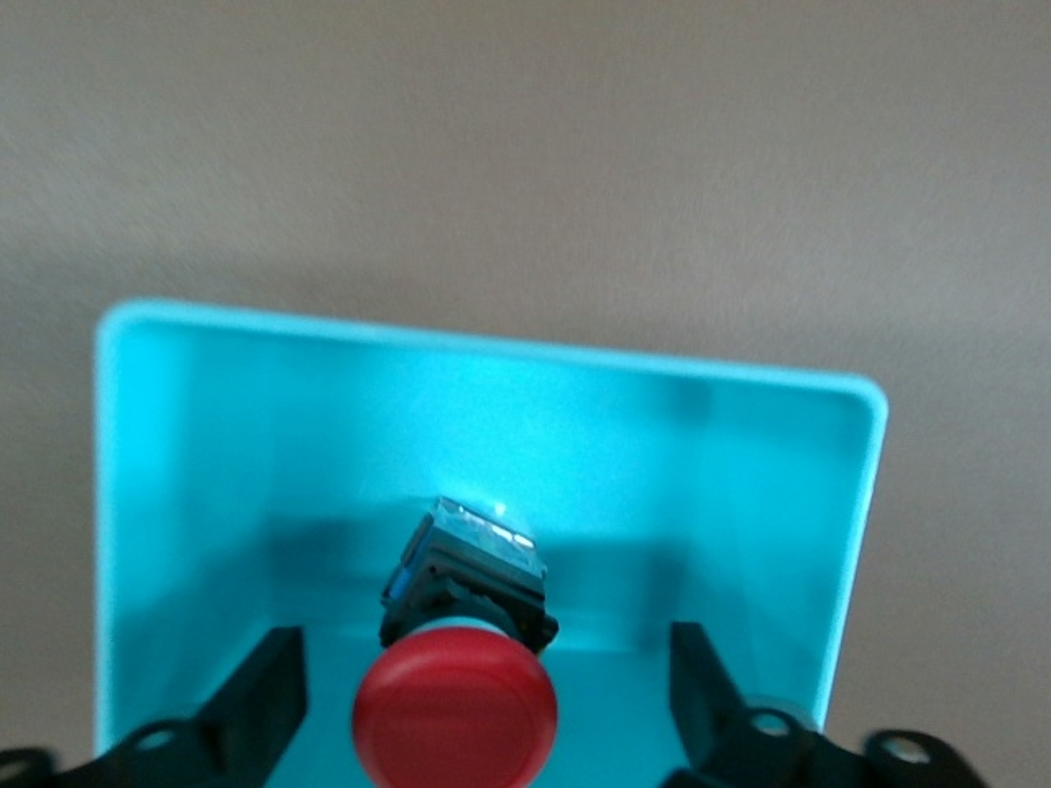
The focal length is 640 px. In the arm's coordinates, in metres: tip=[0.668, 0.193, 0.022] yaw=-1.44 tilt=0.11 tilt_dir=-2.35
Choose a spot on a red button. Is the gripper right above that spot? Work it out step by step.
Red button: at (455, 711)
Going straight down, the gripper lands at: (490, 641)
Gap right in the picture ≈ -0.006 m
Gap up in the picture ≈ 0.015 m (as if seen from straight overhead; perspective puts the point's pixel below the landing spot)
Picture right, in the arm's axes = (cos(yaw), sin(yaw)) = (cos(-1.44), sin(-1.44)) = (0.130, -0.991)
Picture up, in the arm's axes = (-sin(yaw), cos(yaw)) = (0.991, 0.130)
Move = gap right × picture right + gap up × picture up = -0.006 × (0.130, -0.991) + 0.015 × (0.991, 0.130) = (0.014, 0.008) m
Goal = tip + move = (0.668, 0.193) + (0.014, 0.008) = (0.682, 0.201) m
Length of the move = √(0.014² + 0.008²) = 0.016 m
Lined up (within 0.02 m)? 0.016 < 0.02, so yes
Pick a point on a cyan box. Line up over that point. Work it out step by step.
Cyan box: at (197, 445)
Going straight down, the gripper lands at: (490, 641)
Gap right in the picture ≈ -0.063 m
Gap up in the picture ≈ 0.057 m
Picture right, in the arm's axes = (cos(yaw), sin(yaw)) = (cos(-1.44), sin(-1.44)) = (0.130, -0.991)
Picture up, in the arm's axes = (-sin(yaw), cos(yaw)) = (0.991, 0.130)
Move = gap right × picture right + gap up × picture up = -0.063 × (0.130, -0.991) + 0.057 × (0.991, 0.130) = (0.048, 0.070) m
Goal = tip + move = (0.668, 0.193) + (0.048, 0.070) = (0.716, 0.263) m
Length of the move = √(0.048² + 0.070²) = 0.085 m
Lined up before the move (within 0.02 m)? 0.085 ≥ 0.02, so no
